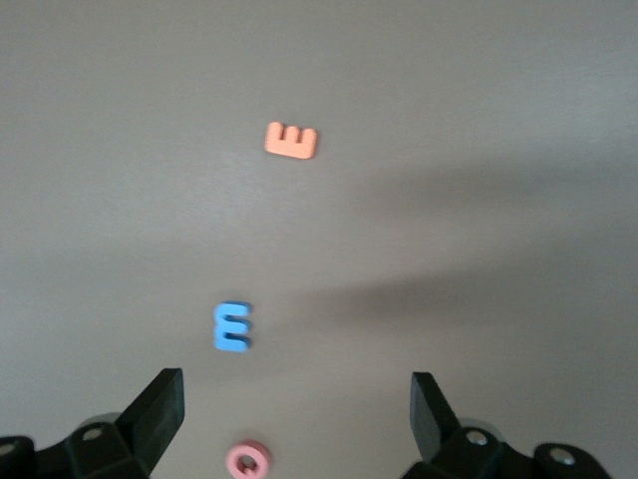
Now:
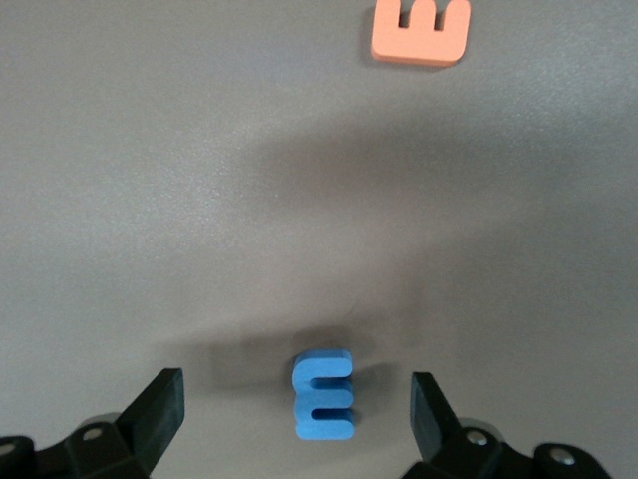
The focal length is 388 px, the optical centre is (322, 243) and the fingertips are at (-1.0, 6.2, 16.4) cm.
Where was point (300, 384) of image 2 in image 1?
[218, 317]
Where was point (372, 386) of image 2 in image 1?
[259, 324]
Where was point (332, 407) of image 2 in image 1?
[235, 332]
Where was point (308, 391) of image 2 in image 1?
[222, 321]
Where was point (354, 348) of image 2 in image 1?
[250, 301]
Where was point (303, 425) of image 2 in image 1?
[218, 340]
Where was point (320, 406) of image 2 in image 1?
[228, 331]
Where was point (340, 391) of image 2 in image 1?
[240, 324]
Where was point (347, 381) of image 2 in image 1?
[244, 319]
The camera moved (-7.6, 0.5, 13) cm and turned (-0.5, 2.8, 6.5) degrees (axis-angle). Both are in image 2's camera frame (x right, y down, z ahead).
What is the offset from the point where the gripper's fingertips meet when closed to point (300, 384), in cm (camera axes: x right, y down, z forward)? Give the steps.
In image 1: (218, 317)
Lens distortion: small
Without the rotation = (218, 317) rotated by (0.5, -2.8, -6.5) degrees = (207, 327)
Disparity in x = 207 - 300 = -93 px
Pixels from centre = 207 - 322 = -115 px
Depth = (focal length * move right - pixels from centre * move ahead) / disparity = (388 * (-7.6) - (-115) * 13) / (-93) = (-2948.8 - (-1495)) / (-93) = -1453.8 / (-93) = 15.6 cm
Right of the camera = (x - centre x) * depth / focal length = (300 - 322) * 15.6 / 388 = -0.9 cm
Down from the camera = (y - centre y) * depth / focal length = (384 - 243) * 15.6 / 388 = 5.7 cm
Offset = (right, down, depth) - fingertips = (-0.9, 5.7, 15.6) - (-1.0, 6.2, 16.4) = (0.1, -0.5, -0.8) cm
Would the fingertips close on that exact spot? yes
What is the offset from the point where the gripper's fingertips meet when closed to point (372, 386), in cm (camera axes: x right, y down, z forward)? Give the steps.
In image 1: (259, 324)
Lens distortion: small
Without the rotation = (259, 324) rotated by (0.5, -2.8, -6.5) degrees = (249, 329)
Disparity in x = 249 - 372 = -123 px
Pixels from centre = 249 - 322 = -73 px
Depth = (focal length * move right - pixels from centre * move ahead) / disparity = (388 * (-7.6) - (-73) * 13) / (-123) = (-2948.8 - (-949)) / (-123) = -1999.8 / (-123) = 16.3 cm
Right of the camera = (x - centre x) * depth / focal length = (372 - 322) * 16.3 / 388 = 2.1 cm
Down from the camera = (y - centre y) * depth / focal length = (386 - 243) * 16.3 / 388 = 6.0 cm
Offset = (right, down, depth) - fingertips = (2.1, 6.0, 16.3) - (-1.0, 6.2, 16.4) = (3.1, -0.2, -0.1) cm
Would the fingertips close on that exact spot? maybe
